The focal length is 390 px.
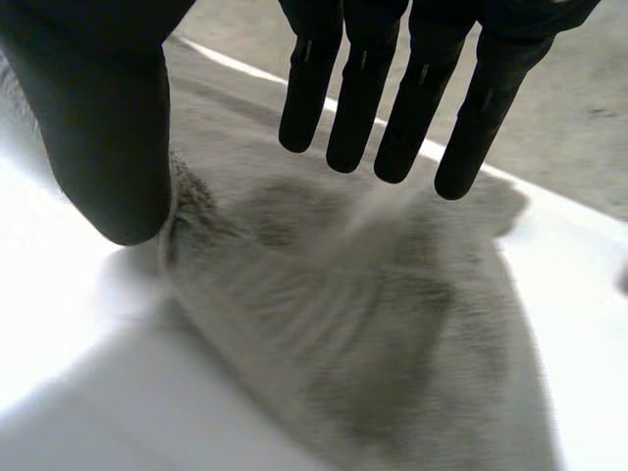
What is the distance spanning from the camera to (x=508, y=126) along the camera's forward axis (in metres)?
0.502

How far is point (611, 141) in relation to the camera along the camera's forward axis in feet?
1.532

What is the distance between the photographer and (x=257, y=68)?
60.5 centimetres

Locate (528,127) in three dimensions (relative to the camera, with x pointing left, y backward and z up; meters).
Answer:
(-0.281, -0.494, 0.136)

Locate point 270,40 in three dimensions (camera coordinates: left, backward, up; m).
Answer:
(0.061, -0.584, 0.291)

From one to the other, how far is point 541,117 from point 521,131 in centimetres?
2.7

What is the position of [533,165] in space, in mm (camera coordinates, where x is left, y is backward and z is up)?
(-294, -507, 88)

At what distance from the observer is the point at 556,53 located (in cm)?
45.7

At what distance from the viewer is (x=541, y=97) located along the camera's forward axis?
0.479 meters

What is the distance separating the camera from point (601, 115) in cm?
46.2

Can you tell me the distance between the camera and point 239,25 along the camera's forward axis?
0.593 meters

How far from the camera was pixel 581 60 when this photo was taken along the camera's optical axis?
45.1cm

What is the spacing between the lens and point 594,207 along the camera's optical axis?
49.5 centimetres

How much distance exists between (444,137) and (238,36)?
13.77 inches

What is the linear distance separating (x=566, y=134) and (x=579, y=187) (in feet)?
0.235
